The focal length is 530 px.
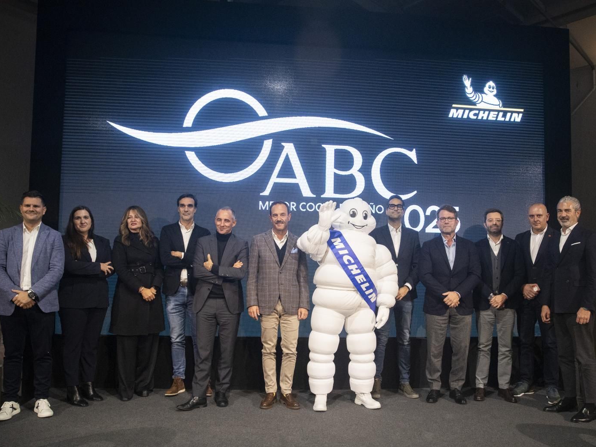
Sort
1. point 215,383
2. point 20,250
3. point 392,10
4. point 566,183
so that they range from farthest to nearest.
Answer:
point 392,10
point 566,183
point 215,383
point 20,250

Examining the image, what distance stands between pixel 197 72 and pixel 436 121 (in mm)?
2680

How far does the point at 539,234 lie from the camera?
506cm

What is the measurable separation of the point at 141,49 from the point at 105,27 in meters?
0.40

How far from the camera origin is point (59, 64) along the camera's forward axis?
17.7 feet

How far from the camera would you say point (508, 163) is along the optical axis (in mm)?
5950

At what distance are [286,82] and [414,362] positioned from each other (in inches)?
126

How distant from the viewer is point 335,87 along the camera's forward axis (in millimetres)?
5753

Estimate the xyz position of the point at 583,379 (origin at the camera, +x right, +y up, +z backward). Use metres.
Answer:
(2.31, -1.26, -4.26)

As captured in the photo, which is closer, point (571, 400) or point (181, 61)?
point (571, 400)

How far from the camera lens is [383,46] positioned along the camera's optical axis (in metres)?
5.79

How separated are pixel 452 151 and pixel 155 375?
12.9 ft

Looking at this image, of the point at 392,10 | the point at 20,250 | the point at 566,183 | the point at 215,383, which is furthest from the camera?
the point at 392,10

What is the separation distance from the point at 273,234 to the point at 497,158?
291 centimetres

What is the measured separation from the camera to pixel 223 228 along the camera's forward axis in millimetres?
4600

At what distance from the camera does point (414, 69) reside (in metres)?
5.91

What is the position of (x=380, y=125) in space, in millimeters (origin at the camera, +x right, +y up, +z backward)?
(913, 1077, -5814)

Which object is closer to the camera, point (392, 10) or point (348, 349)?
point (348, 349)

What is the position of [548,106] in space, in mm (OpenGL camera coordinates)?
(2852, 1333, -5996)

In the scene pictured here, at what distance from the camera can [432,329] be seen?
480cm

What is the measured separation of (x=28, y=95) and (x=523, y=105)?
18.2ft

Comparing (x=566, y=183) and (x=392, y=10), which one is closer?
(x=566, y=183)

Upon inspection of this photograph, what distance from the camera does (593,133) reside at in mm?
6295
